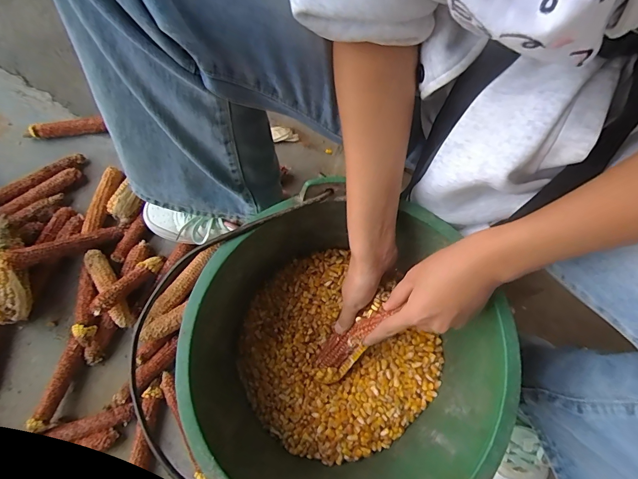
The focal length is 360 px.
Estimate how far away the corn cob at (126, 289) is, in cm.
53.9
